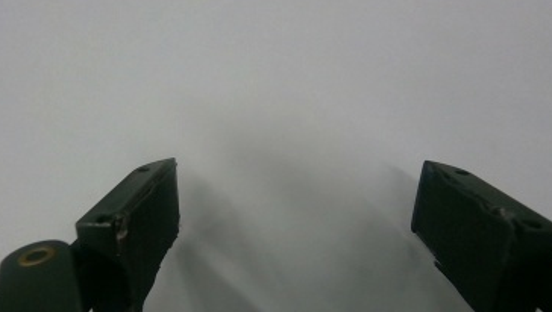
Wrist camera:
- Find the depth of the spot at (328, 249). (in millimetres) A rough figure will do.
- The camera is 126 millimetres from the spot at (328, 249).
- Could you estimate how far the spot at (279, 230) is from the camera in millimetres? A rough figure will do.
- About 129 millimetres.
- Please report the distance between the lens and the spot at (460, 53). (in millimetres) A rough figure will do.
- Roughly 175 millimetres from the viewpoint.
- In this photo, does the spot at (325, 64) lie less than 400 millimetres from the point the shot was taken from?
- yes
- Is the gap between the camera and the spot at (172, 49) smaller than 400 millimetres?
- yes
